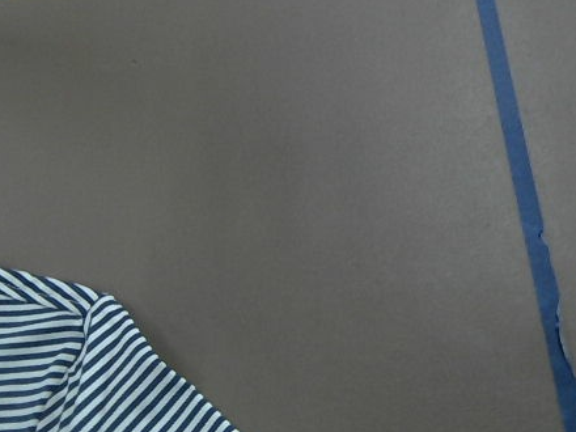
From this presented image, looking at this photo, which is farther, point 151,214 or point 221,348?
point 151,214

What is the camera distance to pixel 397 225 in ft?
0.989

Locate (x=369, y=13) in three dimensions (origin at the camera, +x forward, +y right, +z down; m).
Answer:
(0.358, 0.049, -0.121)

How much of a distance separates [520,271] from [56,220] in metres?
0.253

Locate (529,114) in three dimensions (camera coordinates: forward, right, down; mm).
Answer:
(308, 126, -53)

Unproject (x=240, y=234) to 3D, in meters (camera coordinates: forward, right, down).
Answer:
(0.321, -0.025, 0.010)

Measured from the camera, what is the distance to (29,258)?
348 millimetres

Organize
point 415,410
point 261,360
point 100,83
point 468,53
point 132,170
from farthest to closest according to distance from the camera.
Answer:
point 100,83 > point 132,170 > point 468,53 > point 261,360 > point 415,410

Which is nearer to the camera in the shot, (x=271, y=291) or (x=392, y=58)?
(x=271, y=291)

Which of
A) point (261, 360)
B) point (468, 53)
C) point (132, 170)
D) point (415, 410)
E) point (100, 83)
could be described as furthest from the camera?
point (100, 83)

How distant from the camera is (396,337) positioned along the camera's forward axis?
0.918ft

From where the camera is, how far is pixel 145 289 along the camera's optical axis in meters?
0.323

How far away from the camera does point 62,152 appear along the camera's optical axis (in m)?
0.371

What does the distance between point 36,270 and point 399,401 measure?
0.691 ft

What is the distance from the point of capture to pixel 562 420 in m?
0.249

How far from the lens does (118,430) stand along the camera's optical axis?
290mm

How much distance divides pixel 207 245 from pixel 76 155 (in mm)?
107

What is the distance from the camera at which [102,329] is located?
30.7cm

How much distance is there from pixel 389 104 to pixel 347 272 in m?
0.099

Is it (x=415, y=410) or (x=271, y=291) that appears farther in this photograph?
(x=271, y=291)

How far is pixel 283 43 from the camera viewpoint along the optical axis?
0.365m

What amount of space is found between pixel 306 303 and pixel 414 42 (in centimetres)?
16.2

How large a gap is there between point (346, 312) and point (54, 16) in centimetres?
29.0
